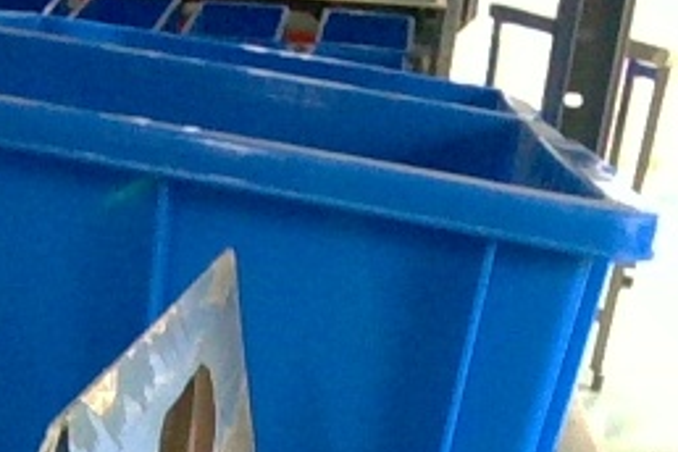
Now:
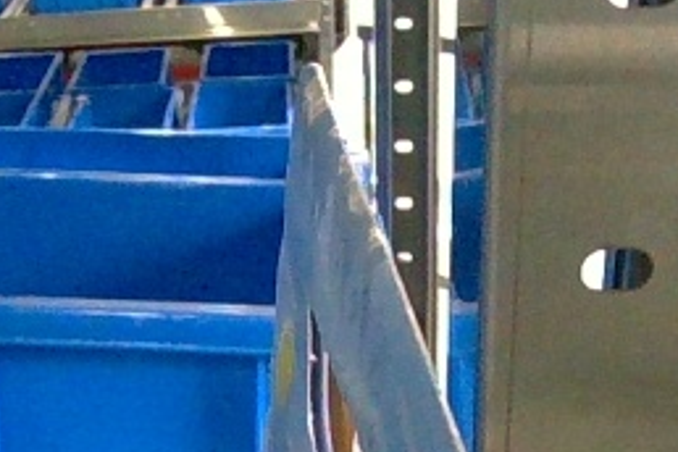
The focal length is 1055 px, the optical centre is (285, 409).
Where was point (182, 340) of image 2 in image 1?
[399, 206]
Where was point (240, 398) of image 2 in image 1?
[453, 286]
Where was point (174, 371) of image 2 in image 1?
[381, 243]
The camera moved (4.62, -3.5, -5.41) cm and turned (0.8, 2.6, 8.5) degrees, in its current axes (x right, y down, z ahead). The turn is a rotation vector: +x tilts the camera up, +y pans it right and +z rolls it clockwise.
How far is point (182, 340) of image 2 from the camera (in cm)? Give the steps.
Match in image 1: (399, 206)
Lens distortion: small
With the camera's turn undone = (399, 206) rotated by (-0.8, -2.6, -8.5) degrees = (321, 211)
Parallax in x = 321 - 182 = 139 px
Pixels from centre = 321 - 285 = 36 px
Depth = (focal length * move right - pixels from centre * move ahead) / parallax = (1055 * 4.62 - 36 * (-5.41)) / 139 = (4874.1 - (-194.76)) / 139 = 5068.86 / 139 = 36.5 cm
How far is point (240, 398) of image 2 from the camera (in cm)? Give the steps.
Match in image 1: (453, 286)
Lens distortion: small
With the camera's turn undone = (453, 286) rotated by (-0.8, -2.6, -8.5) degrees = (385, 282)
Parallax in x = 385 - 240 = 145 px
Pixels from centre = 385 - 285 = 100 px
Depth = (focal length * move right - pixels from centre * move ahead) / parallax = (1055 * 4.62 - 100 * (-5.41)) / 145 = (4874.1 - (-541)) / 145 = 5415.1 / 145 = 37.3 cm
